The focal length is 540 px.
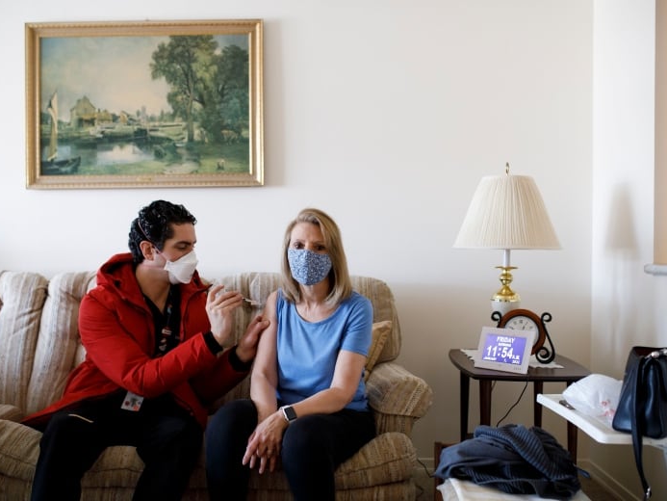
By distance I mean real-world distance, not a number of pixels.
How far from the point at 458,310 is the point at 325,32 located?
140 centimetres

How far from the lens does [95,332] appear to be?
1.76m

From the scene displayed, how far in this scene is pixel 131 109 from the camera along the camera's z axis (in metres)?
2.47

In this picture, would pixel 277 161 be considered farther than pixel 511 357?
Yes

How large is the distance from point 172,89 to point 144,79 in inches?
5.3

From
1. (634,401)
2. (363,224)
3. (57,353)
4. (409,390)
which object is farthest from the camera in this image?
(363,224)

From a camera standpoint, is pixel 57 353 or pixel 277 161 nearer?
pixel 57 353

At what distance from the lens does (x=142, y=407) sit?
1.75m

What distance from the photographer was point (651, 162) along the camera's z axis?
1946 millimetres

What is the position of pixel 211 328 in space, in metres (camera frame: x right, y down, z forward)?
(-0.41, 0.26, 1.83)

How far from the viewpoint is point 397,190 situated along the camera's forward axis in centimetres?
244

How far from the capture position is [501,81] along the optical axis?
2428mm

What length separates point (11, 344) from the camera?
2.10m

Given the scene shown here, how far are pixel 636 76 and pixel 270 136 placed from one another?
1521 millimetres

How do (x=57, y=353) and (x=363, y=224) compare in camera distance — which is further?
(x=363, y=224)

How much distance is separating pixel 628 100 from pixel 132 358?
2066 mm

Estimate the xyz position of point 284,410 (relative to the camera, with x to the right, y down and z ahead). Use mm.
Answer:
(-143, 468, 1579)

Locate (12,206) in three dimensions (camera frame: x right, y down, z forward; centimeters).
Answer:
(-147, -20, 251)

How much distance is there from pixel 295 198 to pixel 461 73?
94cm

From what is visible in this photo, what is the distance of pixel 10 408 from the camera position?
1895 millimetres

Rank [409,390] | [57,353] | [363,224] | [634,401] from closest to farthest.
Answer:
[634,401]
[409,390]
[57,353]
[363,224]

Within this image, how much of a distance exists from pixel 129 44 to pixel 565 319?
2341 millimetres

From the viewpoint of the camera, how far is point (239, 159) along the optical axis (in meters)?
2.45
